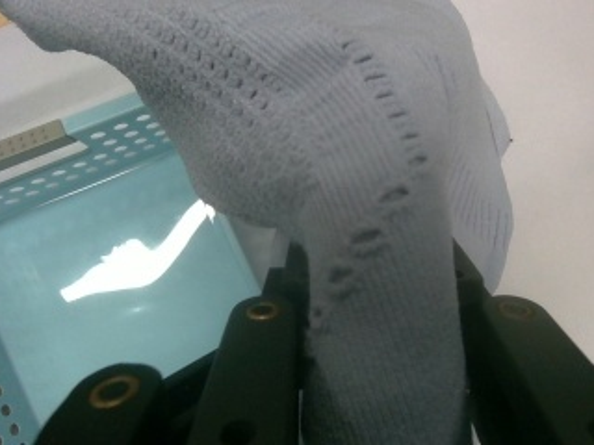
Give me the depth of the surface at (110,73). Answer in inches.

about 12.9 inches

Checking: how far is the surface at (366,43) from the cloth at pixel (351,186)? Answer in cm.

about 2.8 centimetres

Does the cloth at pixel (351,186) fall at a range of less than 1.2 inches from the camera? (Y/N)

N

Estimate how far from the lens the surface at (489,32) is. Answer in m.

about 0.343 metres

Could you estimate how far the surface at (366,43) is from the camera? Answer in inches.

about 2.9 inches

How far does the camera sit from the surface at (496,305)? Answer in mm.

about 73 millimetres

